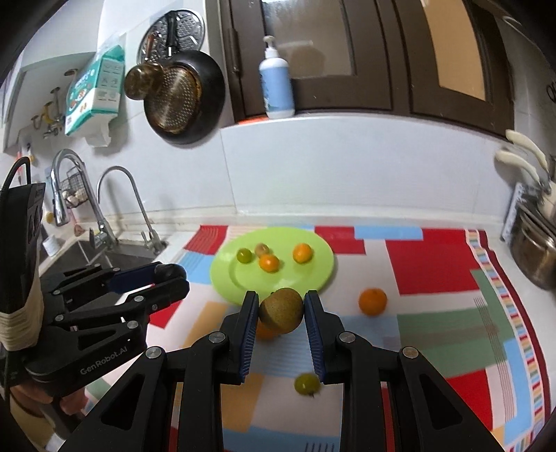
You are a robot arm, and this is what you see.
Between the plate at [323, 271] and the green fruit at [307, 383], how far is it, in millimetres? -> around 186 mm
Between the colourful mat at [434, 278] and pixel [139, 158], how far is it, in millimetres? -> around 755 mm
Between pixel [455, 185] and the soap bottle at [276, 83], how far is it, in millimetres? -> around 427 mm
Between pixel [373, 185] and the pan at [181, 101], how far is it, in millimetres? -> around 431 mm
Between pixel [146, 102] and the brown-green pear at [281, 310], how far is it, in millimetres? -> around 521 mm
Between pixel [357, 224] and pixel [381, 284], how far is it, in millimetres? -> around 158 mm
